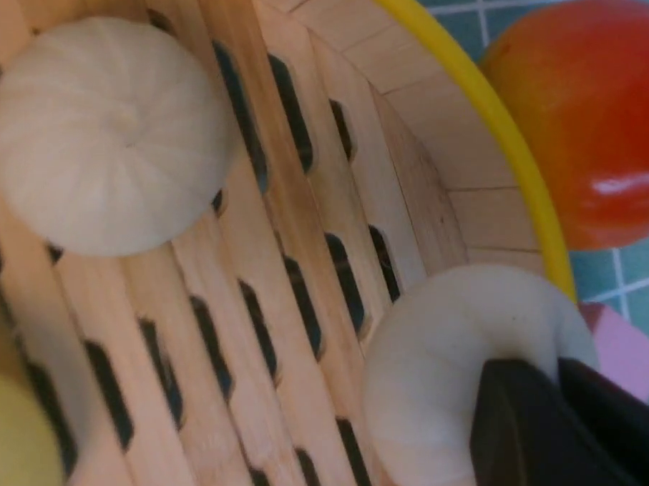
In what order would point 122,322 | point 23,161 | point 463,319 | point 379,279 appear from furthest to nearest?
point 379,279 → point 122,322 → point 23,161 → point 463,319

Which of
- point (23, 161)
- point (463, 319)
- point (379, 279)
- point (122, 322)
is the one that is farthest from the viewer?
point (379, 279)

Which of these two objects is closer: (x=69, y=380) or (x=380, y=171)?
(x=69, y=380)

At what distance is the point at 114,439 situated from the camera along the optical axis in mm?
168

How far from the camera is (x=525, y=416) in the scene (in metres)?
0.10

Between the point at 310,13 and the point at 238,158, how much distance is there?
0.153 ft

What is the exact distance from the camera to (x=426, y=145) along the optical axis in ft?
0.69

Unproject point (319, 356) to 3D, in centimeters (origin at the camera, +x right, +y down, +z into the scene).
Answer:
(-0.2, 3.4, 19.6)

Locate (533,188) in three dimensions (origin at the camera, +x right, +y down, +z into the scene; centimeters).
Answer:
(5.7, -1.5, 18.2)

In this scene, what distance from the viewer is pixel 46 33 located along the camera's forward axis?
0.498 ft

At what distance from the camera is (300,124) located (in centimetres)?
19.6

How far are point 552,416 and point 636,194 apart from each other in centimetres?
11.2

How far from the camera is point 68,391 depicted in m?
0.16

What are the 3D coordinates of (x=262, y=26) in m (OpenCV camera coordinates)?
(-0.018, -0.063, 0.189)

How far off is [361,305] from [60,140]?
0.10 m

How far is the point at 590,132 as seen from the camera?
18.5 centimetres

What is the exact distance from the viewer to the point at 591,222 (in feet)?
0.64

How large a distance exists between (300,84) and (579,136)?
81 millimetres

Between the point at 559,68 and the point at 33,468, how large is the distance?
0.17 m

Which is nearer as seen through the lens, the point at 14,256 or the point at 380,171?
the point at 14,256

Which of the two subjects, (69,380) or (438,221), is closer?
(69,380)

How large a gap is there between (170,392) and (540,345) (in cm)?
10.4

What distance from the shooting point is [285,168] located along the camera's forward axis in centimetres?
19.2
